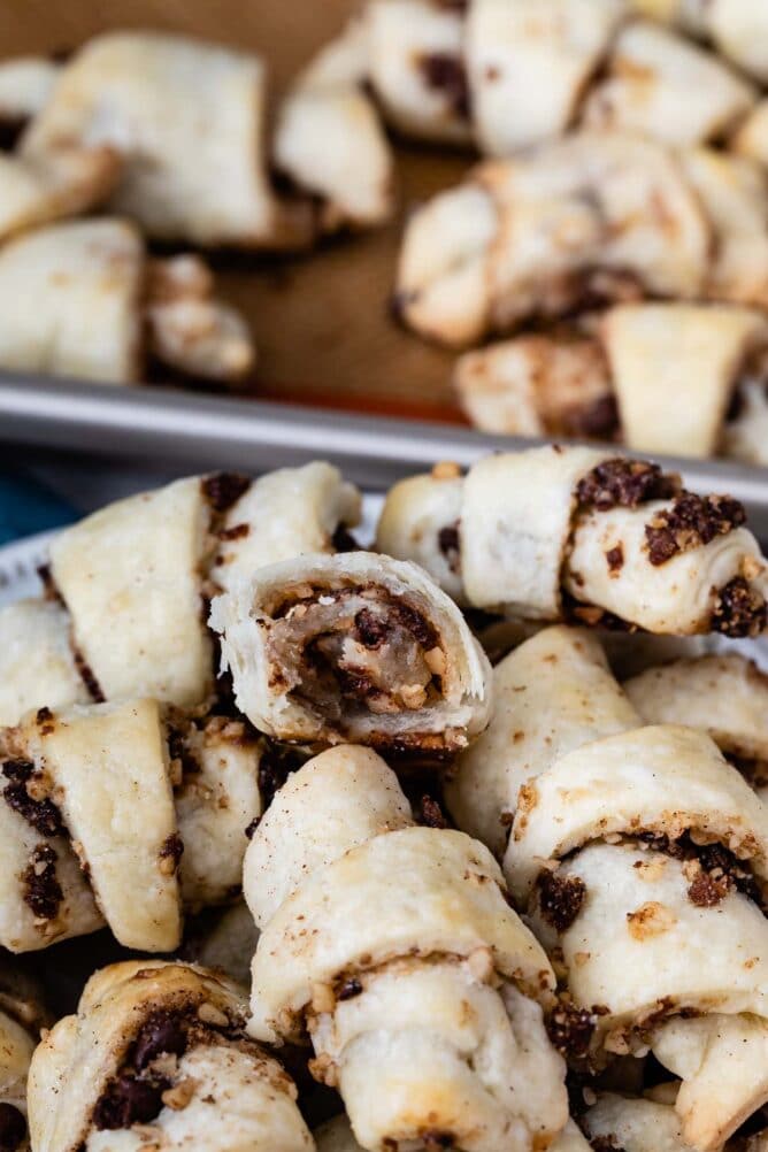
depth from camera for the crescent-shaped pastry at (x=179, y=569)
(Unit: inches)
Seen from the camera, the crescent-shaped pastry at (x=179, y=569) lies at a depth of 12.9 in.

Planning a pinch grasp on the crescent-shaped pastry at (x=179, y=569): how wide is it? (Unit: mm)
To grasp the crescent-shaped pastry at (x=179, y=569), the gripper must open about 34 mm.

